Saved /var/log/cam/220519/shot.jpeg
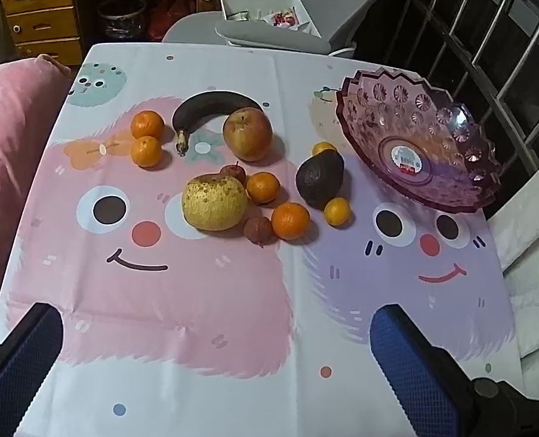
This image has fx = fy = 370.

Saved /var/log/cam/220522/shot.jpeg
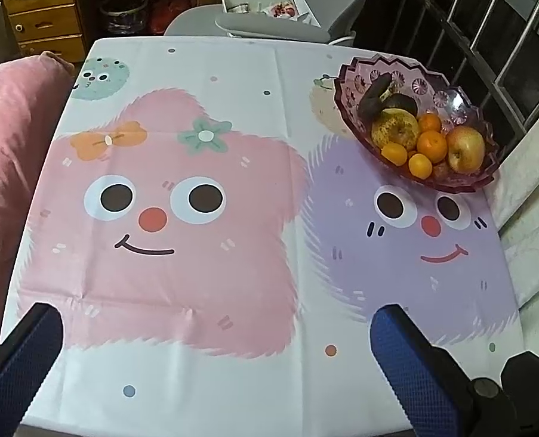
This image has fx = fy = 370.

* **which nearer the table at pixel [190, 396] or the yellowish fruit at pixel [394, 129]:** The table
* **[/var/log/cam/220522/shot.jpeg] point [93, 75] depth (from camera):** 0.537 m
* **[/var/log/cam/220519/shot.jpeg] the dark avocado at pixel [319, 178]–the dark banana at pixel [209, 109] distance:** 0.194 m
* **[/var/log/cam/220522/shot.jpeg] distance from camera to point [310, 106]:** 0.556 m
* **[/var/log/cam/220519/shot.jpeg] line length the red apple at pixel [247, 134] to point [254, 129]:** 0.012 m
